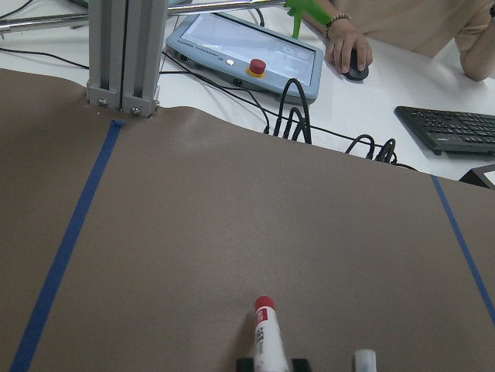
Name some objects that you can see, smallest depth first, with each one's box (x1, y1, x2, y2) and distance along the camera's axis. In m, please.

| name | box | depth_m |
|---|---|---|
| white cylindrical object | [254, 296, 289, 372] | 0.181 |
| aluminum profile post | [87, 0, 127, 109] | 0.308 |
| aluminum profile post | [121, 0, 168, 117] | 0.310 |
| black keyboard | [394, 106, 495, 155] | 0.747 |

